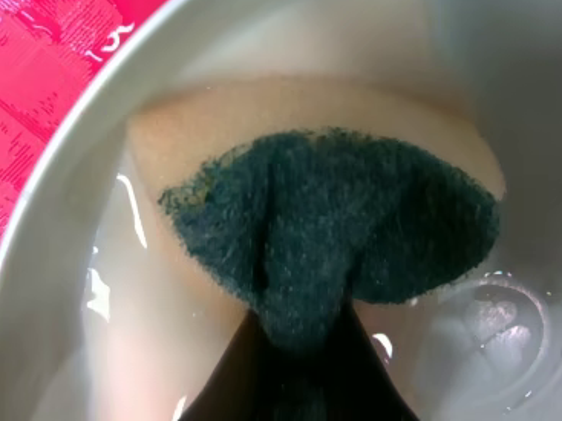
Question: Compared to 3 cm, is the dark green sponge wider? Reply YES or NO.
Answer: YES

